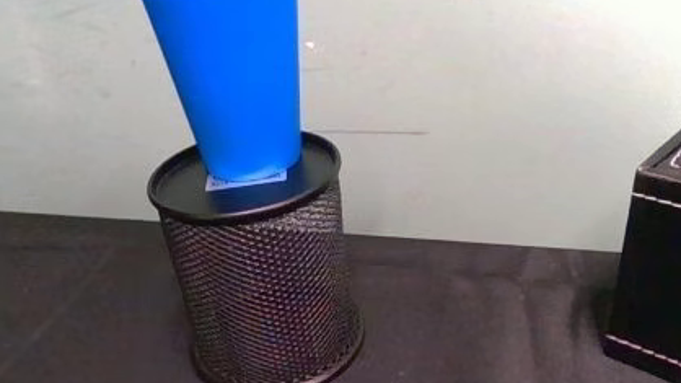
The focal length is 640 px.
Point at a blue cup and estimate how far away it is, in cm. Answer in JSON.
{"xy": [222, 13], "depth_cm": 22.8}
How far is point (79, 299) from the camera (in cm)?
38.2
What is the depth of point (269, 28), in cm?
23.7
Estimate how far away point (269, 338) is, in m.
0.280
